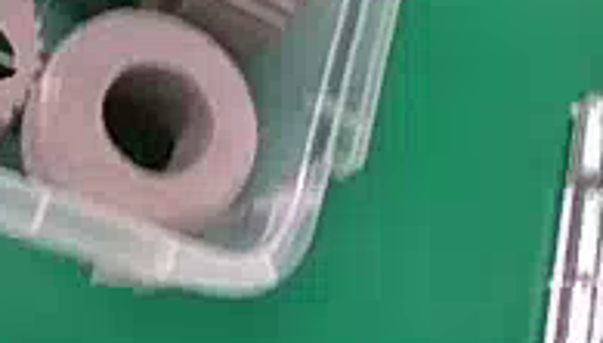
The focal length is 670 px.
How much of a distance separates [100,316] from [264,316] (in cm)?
10.1

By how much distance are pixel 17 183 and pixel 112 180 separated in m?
0.054

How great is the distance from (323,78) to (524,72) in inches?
13.28

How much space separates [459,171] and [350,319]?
15.4cm

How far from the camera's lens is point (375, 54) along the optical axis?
0.321 metres

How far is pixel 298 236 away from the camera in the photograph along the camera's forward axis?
0.273m

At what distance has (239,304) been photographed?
1.328 feet

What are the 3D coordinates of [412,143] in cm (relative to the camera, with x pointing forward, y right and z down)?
(50.3, 8.3, -2.0)

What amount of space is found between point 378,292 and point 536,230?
0.171 meters

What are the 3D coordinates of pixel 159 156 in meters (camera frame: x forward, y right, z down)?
(0.358, -0.076, -0.008)

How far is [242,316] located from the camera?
0.405 metres

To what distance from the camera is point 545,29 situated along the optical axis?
1.987ft

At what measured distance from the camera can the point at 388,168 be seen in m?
0.487

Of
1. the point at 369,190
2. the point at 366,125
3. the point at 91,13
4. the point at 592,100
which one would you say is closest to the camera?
the point at 366,125

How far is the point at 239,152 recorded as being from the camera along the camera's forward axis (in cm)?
30.3

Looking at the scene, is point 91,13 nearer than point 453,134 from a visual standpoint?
Yes

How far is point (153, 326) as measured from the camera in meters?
0.376

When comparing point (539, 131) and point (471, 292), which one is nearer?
point (471, 292)

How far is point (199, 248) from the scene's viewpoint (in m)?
0.250

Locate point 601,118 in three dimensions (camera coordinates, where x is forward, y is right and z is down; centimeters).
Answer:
(55.4, 24.7, -4.3)

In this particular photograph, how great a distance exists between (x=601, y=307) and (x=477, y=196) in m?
0.123

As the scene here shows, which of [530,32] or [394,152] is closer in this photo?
[394,152]

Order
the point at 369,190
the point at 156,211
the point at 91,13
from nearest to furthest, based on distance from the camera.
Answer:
the point at 156,211 → the point at 91,13 → the point at 369,190
